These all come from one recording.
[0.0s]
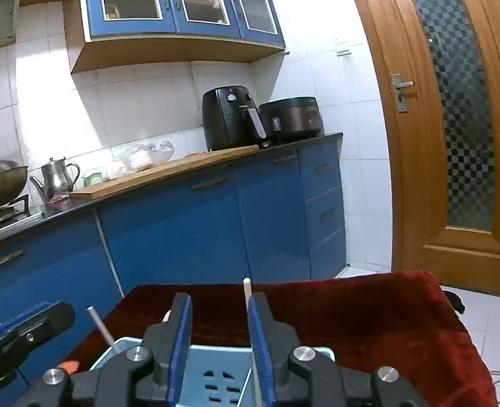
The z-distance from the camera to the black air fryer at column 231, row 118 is 1165 millimetres.
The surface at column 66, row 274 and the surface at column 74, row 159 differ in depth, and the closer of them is the surface at column 66, row 274.
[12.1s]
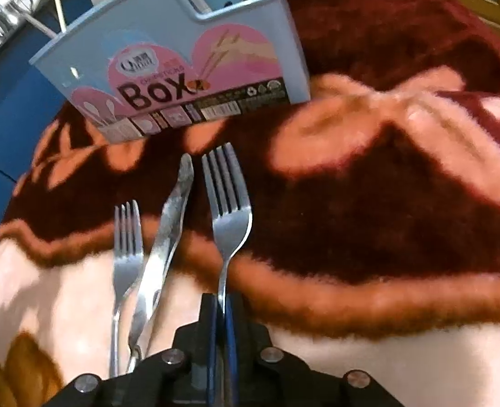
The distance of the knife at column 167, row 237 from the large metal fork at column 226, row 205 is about 37 millimetres.
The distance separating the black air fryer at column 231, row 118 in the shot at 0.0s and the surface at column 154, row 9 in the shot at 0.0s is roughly 577 millimetres.
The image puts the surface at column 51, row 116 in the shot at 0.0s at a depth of 905 millimetres.
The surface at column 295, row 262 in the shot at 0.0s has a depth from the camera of 1229 millimetres.
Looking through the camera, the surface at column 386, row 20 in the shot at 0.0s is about 1012 millimetres away.
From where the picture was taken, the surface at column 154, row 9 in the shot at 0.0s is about 881 millimetres away.
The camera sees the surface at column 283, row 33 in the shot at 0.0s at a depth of 1425 millimetres.
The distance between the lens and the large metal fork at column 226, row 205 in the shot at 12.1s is 143 millimetres.
